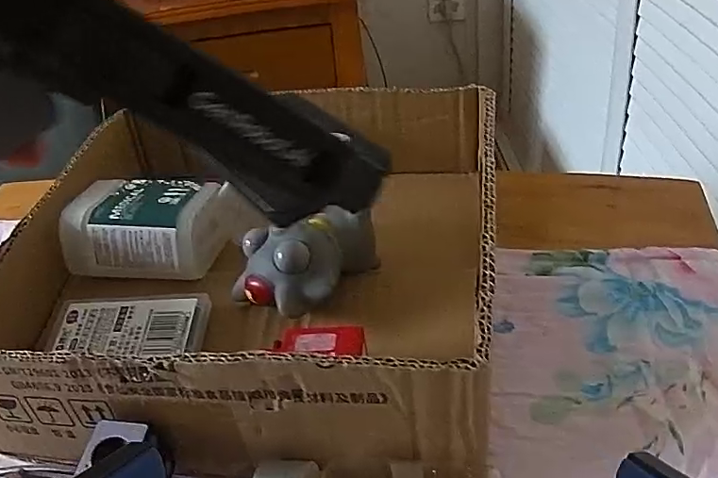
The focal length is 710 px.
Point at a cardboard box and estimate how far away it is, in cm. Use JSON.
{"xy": [240, 403], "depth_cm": 26.2}
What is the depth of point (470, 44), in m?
1.566
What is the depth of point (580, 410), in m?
0.319
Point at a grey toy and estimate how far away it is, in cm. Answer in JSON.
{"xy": [298, 263], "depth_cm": 33.3}
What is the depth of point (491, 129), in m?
0.382
